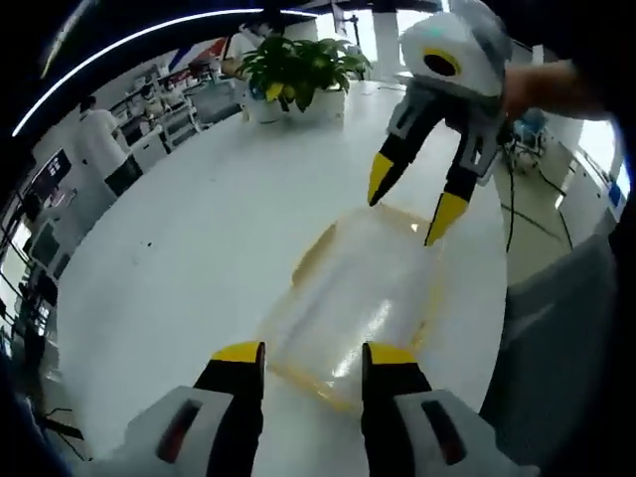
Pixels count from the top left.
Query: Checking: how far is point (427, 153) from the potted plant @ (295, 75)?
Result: Roughly 411 mm
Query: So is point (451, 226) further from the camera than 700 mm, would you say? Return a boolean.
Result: False
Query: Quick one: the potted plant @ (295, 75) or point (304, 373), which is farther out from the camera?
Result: The potted plant @ (295, 75)
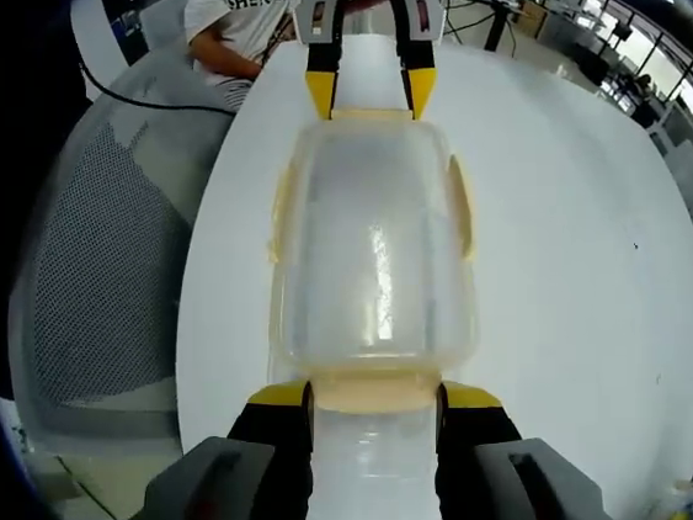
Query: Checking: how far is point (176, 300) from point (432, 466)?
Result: Roughly 291 mm
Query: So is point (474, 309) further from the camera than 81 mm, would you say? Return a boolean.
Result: True
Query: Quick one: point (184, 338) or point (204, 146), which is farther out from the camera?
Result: Point (204, 146)
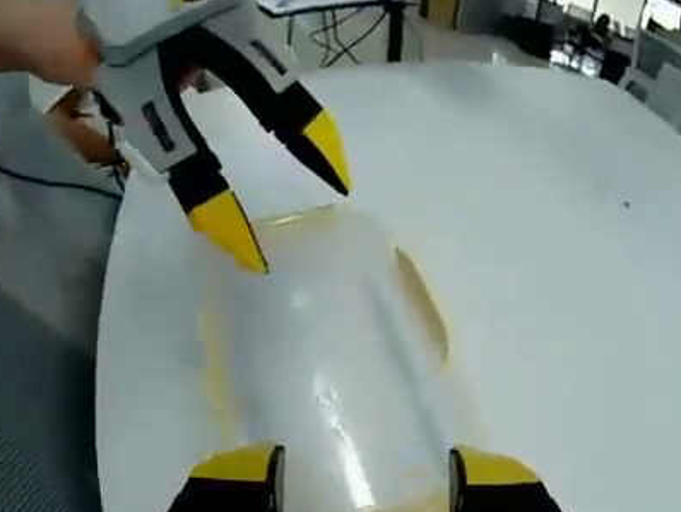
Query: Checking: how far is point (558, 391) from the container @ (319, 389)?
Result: Roughly 169 mm
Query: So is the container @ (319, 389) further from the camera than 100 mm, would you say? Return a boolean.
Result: True
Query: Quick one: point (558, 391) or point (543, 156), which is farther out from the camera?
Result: Point (543, 156)
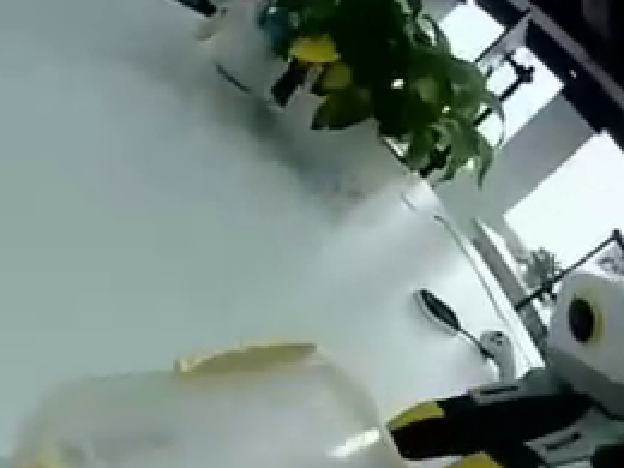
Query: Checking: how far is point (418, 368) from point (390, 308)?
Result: Roughly 79 mm
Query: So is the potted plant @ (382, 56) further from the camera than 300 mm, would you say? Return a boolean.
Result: True
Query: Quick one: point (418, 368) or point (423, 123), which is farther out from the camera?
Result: Point (423, 123)
